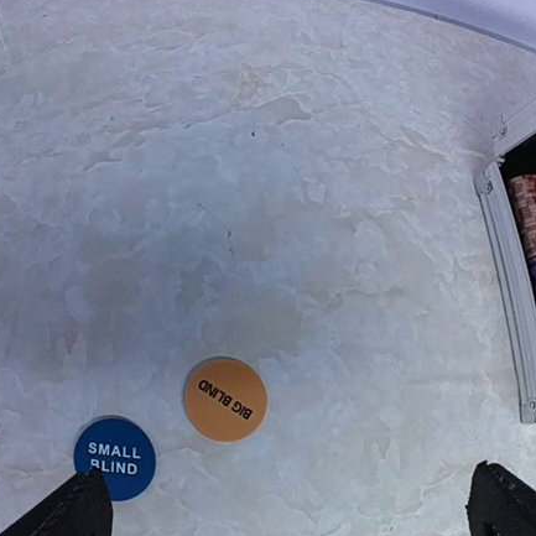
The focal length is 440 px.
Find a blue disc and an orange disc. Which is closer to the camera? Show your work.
Blue disc: pixel (114, 447), depth ≈ 22.6 cm
Orange disc: pixel (224, 393), depth ≈ 24.9 cm
Compare the depths: 22.6 < 24.9
Closer: blue disc
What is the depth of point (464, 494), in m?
0.25
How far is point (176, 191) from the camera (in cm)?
29.0
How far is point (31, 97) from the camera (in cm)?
29.7
